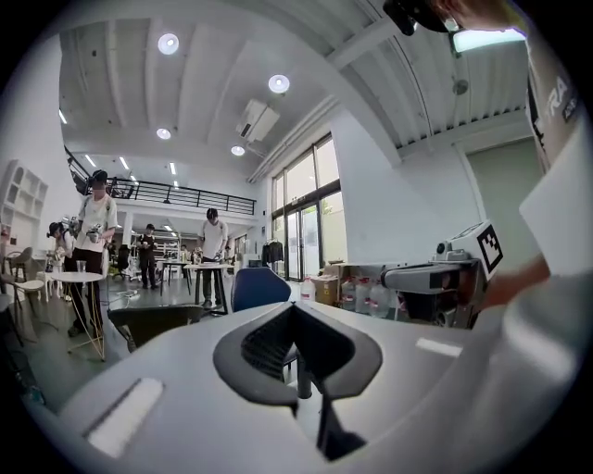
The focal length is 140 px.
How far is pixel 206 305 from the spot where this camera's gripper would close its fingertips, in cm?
261.0

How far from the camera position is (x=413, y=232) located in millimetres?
1822

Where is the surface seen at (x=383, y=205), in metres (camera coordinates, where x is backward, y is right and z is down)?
(-2.256, 1.627, -0.518)

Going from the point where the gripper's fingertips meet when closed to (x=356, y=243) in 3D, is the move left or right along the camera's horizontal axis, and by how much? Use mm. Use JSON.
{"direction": "right", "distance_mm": 1253}

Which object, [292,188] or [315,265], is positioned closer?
[315,265]

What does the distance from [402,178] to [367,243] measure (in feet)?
4.44

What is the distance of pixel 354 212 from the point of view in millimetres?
2728

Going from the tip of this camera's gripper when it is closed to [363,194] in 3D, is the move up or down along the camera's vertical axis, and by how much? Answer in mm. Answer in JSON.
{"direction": "up", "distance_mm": 849}

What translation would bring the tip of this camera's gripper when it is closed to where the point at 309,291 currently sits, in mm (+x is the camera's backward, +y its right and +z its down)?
(-2142, 256, 907)

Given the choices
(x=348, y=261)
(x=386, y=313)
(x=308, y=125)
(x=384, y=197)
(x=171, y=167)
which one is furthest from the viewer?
(x=171, y=167)

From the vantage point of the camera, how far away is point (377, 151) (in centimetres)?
230.4

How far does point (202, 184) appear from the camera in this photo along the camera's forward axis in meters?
5.40

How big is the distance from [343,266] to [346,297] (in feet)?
1.86

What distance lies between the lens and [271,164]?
5.48 metres

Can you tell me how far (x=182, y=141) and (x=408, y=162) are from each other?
7.83m

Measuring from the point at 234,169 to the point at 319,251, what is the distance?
555.0 cm

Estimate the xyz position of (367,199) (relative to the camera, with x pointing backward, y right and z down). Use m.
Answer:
(-2.510, 1.450, -0.687)

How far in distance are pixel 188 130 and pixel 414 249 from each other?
8.16 metres

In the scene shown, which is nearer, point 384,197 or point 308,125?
point 384,197

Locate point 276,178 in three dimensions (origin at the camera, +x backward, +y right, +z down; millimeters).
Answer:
(-6031, -756, -2547)

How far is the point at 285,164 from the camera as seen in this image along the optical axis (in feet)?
17.31

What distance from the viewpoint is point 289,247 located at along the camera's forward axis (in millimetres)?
4826

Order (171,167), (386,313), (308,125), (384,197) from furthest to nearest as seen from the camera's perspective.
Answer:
(171,167), (308,125), (384,197), (386,313)

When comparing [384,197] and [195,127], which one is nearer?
[384,197]

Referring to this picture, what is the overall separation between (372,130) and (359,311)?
2558 mm

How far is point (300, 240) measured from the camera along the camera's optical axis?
4416 millimetres

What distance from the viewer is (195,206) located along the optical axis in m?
4.90
